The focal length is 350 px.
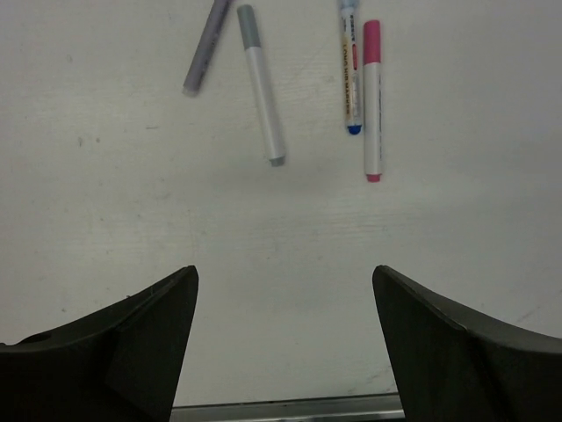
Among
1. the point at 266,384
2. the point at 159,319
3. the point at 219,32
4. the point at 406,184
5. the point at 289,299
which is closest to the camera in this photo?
the point at 159,319

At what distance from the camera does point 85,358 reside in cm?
6.3

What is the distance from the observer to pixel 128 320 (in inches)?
3.31

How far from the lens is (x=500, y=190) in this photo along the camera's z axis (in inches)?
11.58

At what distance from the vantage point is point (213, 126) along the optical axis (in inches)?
11.19

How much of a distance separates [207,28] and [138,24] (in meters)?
0.056

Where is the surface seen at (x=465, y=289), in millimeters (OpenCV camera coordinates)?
(164, 67, 316)

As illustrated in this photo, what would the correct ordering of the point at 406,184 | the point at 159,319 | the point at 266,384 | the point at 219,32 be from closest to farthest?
1. the point at 159,319
2. the point at 219,32
3. the point at 406,184
4. the point at 266,384

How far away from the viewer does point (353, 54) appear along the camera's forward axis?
26.2cm

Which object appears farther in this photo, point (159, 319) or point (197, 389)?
point (197, 389)

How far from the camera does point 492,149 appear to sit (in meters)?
0.286

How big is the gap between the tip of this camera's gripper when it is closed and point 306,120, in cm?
16.5

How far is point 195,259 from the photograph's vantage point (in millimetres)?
312

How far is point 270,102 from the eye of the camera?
277mm

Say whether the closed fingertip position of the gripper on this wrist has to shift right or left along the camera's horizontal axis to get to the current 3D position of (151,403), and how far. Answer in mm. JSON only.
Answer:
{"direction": "left", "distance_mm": 37}

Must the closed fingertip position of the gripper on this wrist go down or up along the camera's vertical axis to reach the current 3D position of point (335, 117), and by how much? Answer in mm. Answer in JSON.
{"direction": "up", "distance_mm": 99}

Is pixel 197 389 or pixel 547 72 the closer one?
pixel 547 72

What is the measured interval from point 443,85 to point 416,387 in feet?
0.817

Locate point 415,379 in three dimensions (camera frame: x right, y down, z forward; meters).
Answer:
(0.038, 0.048, 0.101)

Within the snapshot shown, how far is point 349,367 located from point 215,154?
0.777 feet

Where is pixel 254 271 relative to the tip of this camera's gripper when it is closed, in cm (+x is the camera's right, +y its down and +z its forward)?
(-2.9, 3.2, 16.4)

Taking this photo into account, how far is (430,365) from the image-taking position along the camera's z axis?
0.090m

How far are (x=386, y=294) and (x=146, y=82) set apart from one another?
0.253 meters

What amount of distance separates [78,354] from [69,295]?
0.313m

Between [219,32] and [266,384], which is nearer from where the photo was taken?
[219,32]

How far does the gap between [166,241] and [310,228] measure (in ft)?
0.422

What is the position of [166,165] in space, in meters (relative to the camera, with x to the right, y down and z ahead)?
(-0.103, -0.043, 0.292)
